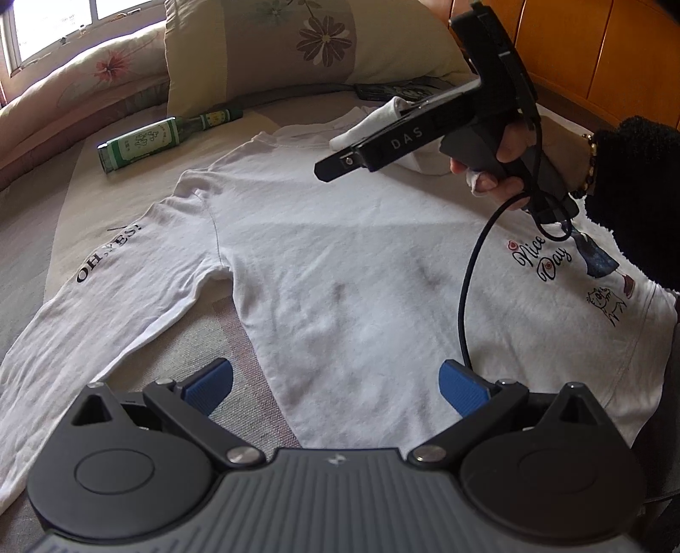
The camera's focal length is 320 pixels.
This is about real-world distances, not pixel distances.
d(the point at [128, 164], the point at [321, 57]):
37 centimetres
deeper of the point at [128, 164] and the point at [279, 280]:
the point at [128, 164]
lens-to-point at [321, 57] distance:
46 centimetres
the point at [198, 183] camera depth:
32 centimetres
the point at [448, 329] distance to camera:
21 centimetres
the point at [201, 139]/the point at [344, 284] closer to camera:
the point at [344, 284]
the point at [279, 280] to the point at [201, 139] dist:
32 centimetres
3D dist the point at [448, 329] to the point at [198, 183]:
30 centimetres
